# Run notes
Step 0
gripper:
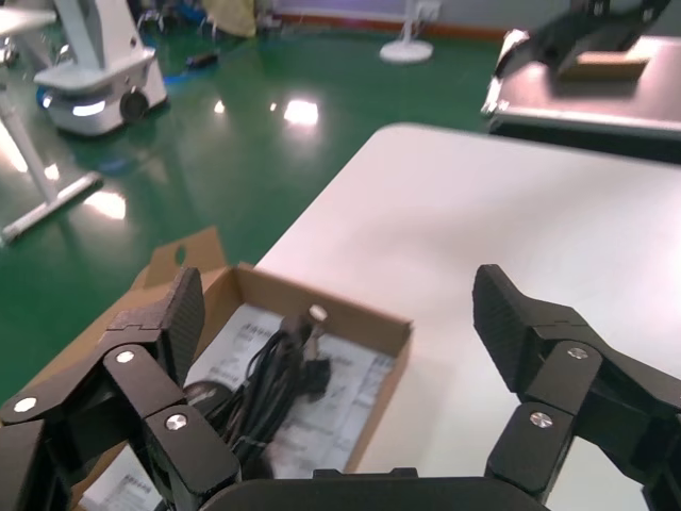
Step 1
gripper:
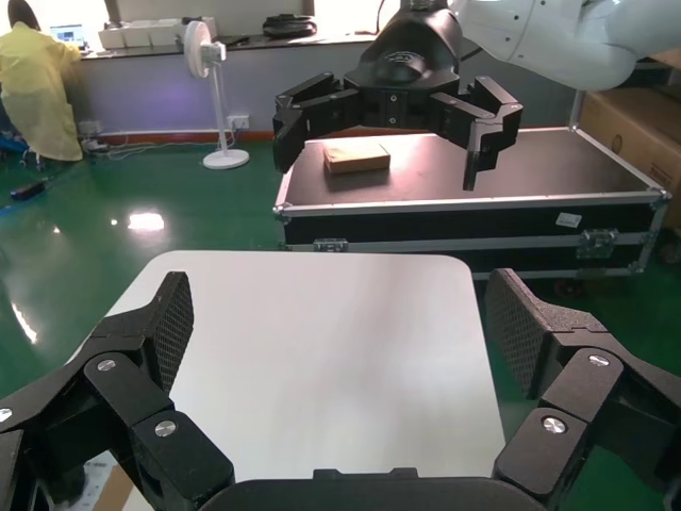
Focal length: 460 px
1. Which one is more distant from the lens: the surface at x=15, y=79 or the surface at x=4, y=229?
surface at x=15, y=79
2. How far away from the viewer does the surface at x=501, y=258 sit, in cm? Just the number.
188.6
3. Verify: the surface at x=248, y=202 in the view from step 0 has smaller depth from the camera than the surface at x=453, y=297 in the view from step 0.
no
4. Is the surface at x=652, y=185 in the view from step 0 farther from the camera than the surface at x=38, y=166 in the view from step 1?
no
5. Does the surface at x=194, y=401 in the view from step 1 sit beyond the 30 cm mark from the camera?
yes
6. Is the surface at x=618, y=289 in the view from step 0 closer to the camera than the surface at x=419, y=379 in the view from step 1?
yes
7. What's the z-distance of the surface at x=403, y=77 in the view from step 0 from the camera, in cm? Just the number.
321.3
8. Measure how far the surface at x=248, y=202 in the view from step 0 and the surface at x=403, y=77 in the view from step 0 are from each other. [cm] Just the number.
171.9
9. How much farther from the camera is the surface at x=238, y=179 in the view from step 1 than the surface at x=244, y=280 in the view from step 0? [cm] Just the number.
306.7
